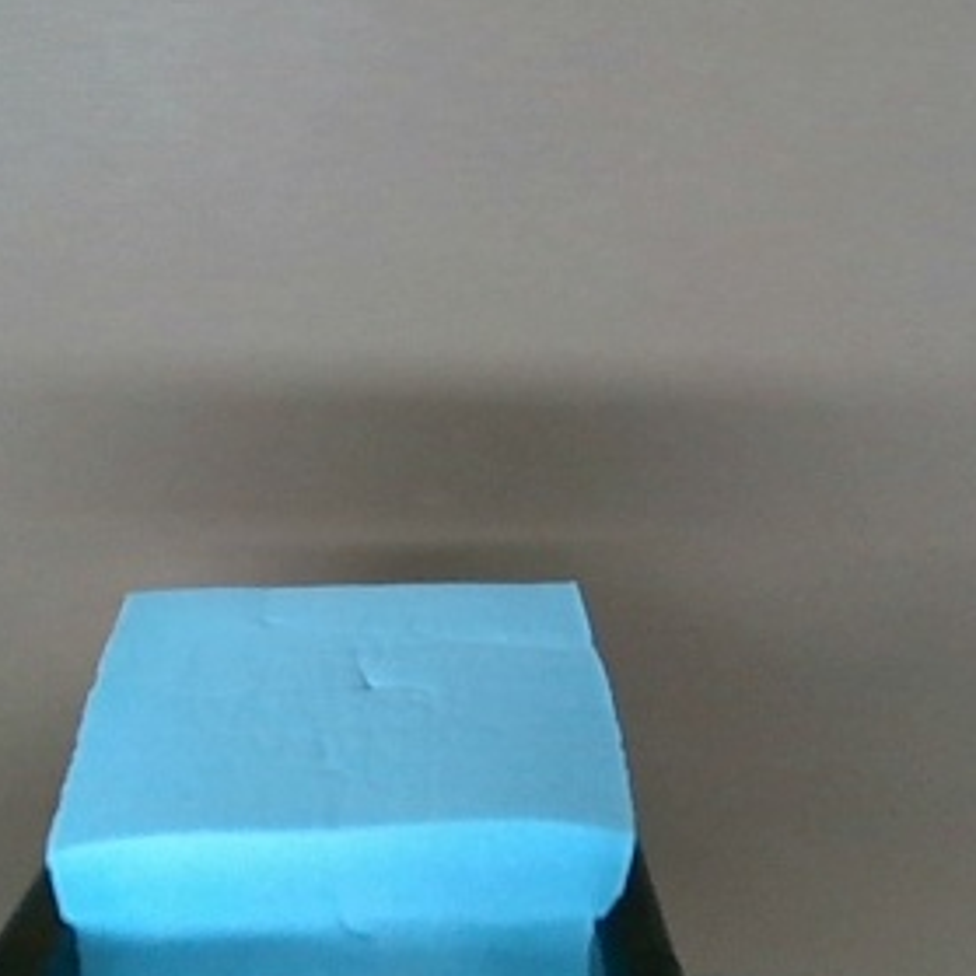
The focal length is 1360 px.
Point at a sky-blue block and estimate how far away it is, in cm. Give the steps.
Location: (341, 834)
Opposite edges: (61, 900), (613, 900)
Span in the image = 613 - 61 = 552 px
Real span: about 5.7 cm
Depth = focal length * real span / span in the image = 1360 * 5.7 / 552 = 14.0 cm
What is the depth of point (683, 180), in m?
0.279
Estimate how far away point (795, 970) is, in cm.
31.1
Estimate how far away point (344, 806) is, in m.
0.140
